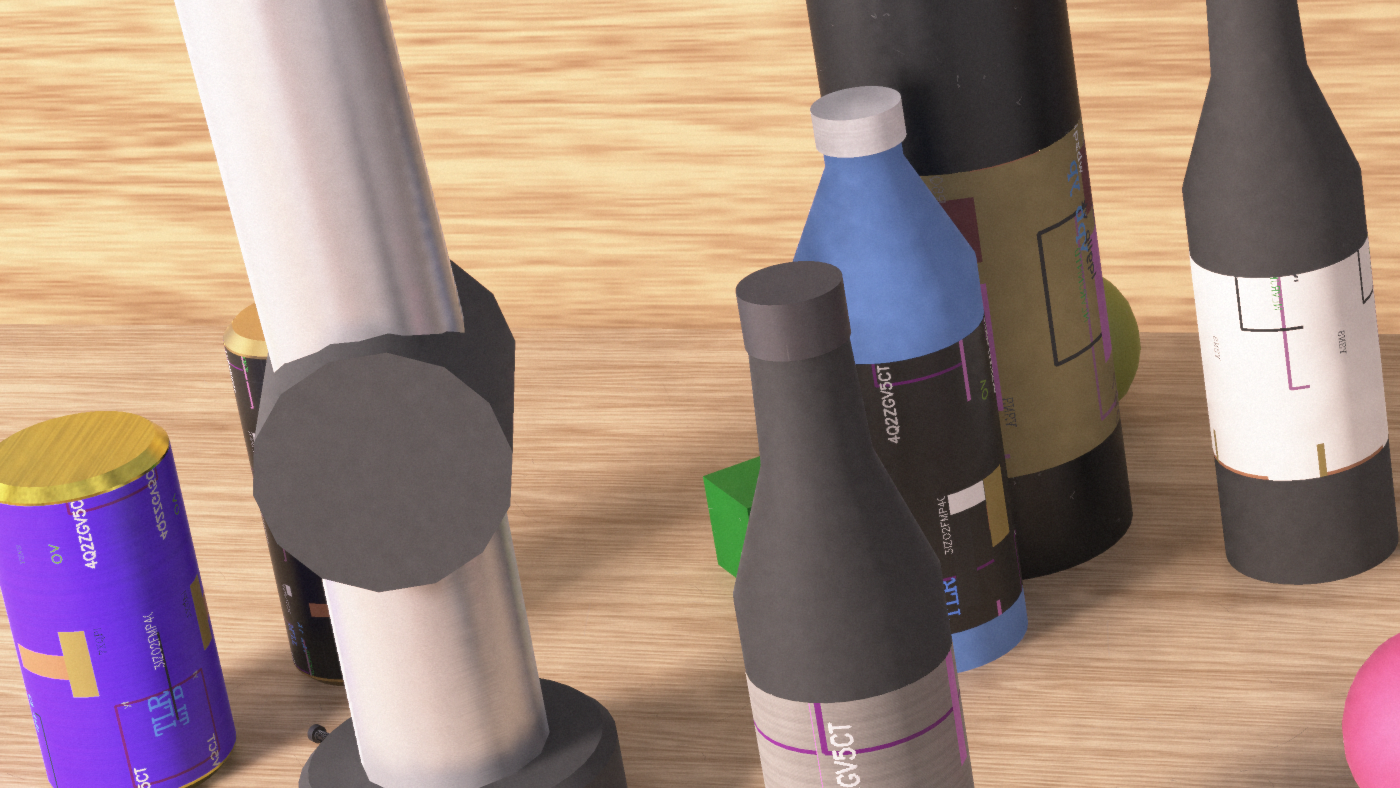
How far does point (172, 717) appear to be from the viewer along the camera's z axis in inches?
58.07

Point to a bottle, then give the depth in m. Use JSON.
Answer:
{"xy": [836, 567], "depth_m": 1.220}

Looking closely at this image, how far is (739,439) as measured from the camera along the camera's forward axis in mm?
1682

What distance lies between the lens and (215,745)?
149.2 cm

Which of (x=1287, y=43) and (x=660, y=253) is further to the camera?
(x=660, y=253)

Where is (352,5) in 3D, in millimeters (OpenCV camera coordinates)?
(-102, -114, 1292)

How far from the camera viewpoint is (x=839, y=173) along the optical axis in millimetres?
1431

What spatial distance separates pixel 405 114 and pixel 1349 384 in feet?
1.161

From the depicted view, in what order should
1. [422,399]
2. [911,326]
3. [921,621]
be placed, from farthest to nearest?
[911,326]
[422,399]
[921,621]

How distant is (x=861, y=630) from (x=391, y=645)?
203 millimetres

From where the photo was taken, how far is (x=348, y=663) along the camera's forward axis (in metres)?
1.384

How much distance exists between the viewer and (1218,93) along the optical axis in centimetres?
145.0

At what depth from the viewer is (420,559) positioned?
1339 mm

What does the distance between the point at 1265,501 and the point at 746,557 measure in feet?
1.020

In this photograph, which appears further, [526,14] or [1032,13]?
[526,14]

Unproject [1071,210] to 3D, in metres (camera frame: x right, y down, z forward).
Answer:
(0.127, -0.063, 1.500)

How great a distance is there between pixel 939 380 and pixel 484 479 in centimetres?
18.5

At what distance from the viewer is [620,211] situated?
2.017 metres
